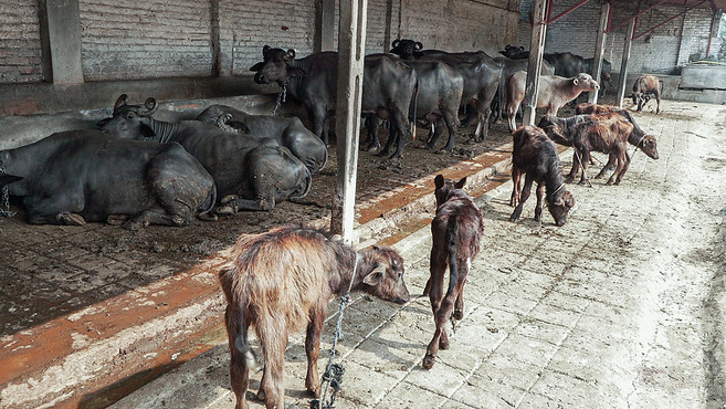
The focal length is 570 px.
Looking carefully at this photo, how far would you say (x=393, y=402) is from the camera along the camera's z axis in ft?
11.8

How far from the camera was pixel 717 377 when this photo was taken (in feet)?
13.4

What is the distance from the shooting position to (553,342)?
4474 mm

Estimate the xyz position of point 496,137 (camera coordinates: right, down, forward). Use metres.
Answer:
(3.04, -1.53, 13.20)

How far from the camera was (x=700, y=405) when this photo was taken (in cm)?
379

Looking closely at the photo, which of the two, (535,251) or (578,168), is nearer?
(535,251)

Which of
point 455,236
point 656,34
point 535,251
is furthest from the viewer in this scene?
point 656,34

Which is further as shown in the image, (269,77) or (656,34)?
(656,34)

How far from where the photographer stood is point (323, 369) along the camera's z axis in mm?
3906

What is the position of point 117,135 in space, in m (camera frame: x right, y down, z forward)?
(-3.10, -0.87, 7.11)

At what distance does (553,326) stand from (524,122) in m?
7.85

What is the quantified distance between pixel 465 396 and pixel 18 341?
2.98m

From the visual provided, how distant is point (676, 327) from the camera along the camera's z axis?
4.89 meters

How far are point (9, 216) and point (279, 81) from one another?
519cm

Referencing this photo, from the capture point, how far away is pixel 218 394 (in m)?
3.52

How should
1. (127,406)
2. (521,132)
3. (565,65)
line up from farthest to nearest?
(565,65) > (521,132) > (127,406)

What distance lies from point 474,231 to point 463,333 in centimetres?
85

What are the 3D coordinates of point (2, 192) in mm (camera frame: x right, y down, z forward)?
(-3940, -127, 6103)

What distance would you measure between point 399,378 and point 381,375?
0.12 meters

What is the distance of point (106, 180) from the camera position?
6110 mm

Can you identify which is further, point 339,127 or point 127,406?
point 339,127

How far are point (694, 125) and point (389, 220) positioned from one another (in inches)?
551

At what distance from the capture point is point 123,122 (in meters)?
7.33
